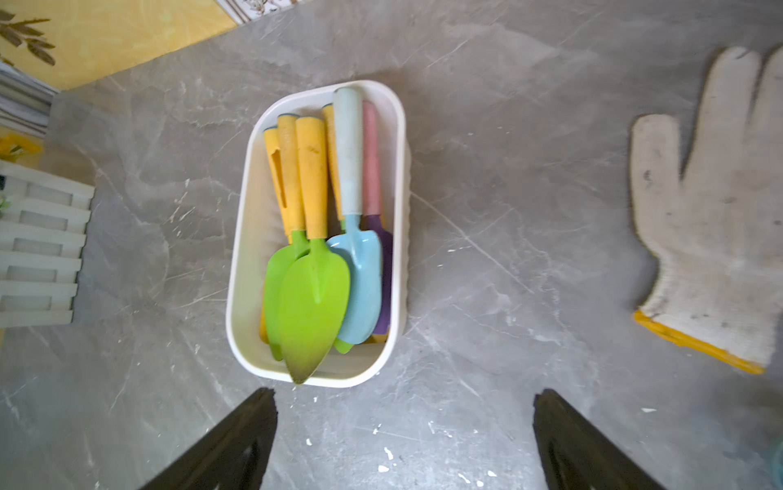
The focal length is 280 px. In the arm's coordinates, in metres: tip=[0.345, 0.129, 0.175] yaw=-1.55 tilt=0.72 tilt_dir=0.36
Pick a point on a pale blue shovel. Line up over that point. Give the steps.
Pale blue shovel: pixel (357, 246)
Spot straight below the gripper: (452, 345)
Offset right in the picture ≈ -0.073 m
Offset up in the picture ≈ 0.080 m
Picture right, in the arm's axes = (cos(yaw), sin(yaw)) = (cos(-1.55), sin(-1.55)) = (0.021, -1.000)
Picture up, in the arm's axes = (-sin(yaw), cos(yaw)) = (1.000, 0.021)
Move = offset right × picture right + offset up × picture up = -0.073 × (0.021, -1.000) + 0.080 × (1.000, 0.021) = (0.078, 0.075) m
Goal = tip + move = (0.345, 0.129) + (0.078, 0.075) = (0.423, 0.204) m
Length of the move = √(0.078² + 0.075²) = 0.108 m
Lined up already (within 0.02 m)? 0.108 ≥ 0.02, so no
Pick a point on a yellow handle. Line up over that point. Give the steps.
Yellow handle: pixel (311, 130)
Spot straight below the gripper: (452, 345)
Offset right in the picture ≈ -0.108 m
Offset up in the picture ≈ 0.173 m
Picture right, in the arm's axes = (cos(yaw), sin(yaw)) = (cos(-1.55), sin(-1.55)) = (0.021, -1.000)
Picture up, in the arm's axes = (-sin(yaw), cos(yaw)) = (1.000, 0.021)
Move = offset right × picture right + offset up × picture up = -0.108 × (0.021, -1.000) + 0.173 × (1.000, 0.021) = (0.171, 0.112) m
Goal = tip + move = (0.345, 0.129) + (0.171, 0.112) = (0.516, 0.241) m
Length of the move = √(0.171² + 0.112²) = 0.204 m
Lined up already (within 0.02 m)? 0.204 ≥ 0.02, so no
